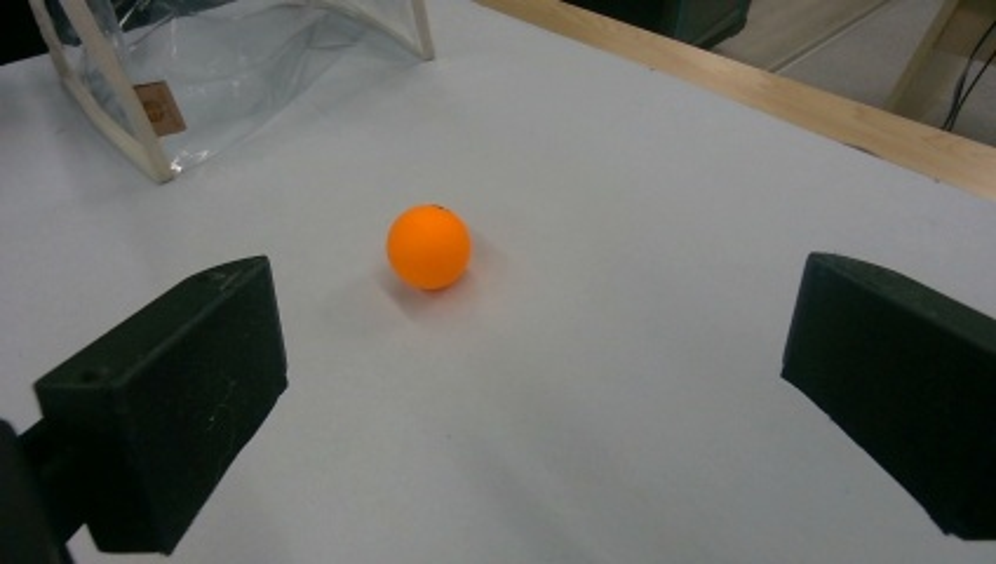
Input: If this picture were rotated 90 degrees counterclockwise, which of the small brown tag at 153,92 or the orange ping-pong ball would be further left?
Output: the small brown tag
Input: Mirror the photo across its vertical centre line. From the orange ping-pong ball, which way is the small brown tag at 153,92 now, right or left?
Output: right
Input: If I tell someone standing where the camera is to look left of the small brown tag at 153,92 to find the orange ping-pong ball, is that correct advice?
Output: no
